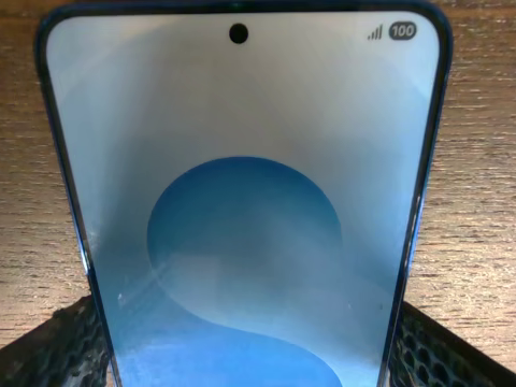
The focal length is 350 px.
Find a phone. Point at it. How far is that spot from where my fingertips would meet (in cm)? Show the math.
Where the fingertips would meet: pixel (251, 317), depth ≈ 9.5 cm
Phone: pixel (244, 112), depth ≈ 6.4 cm
Forward = object depth − fingertip depth = 6.4 − 9.5 = -3.1 cm
Right of the fingertips ≈ -0.1 cm
Down from the fingertips ≈ -4.9 cm
Straight-line distance = √(forward² + right² + down²) = √((-3.1)² + (-0.1)² + (-4.9)²) = 5.8 cm
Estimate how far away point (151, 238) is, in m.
0.07
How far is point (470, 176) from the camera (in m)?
0.08
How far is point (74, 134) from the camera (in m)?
0.07
